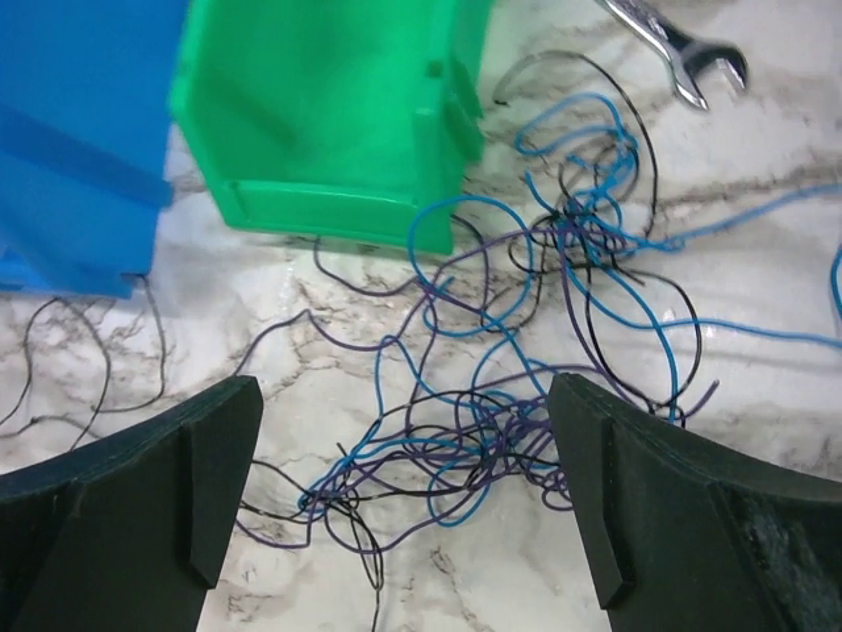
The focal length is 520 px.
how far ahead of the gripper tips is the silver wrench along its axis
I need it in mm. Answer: 156
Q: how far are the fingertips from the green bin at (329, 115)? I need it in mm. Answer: 192
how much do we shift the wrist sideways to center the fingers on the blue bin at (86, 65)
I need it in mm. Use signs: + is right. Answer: -162
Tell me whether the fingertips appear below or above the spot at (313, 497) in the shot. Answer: above
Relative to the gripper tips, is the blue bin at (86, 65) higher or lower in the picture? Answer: higher
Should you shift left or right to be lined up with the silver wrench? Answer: right
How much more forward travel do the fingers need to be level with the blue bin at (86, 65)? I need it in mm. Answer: 182
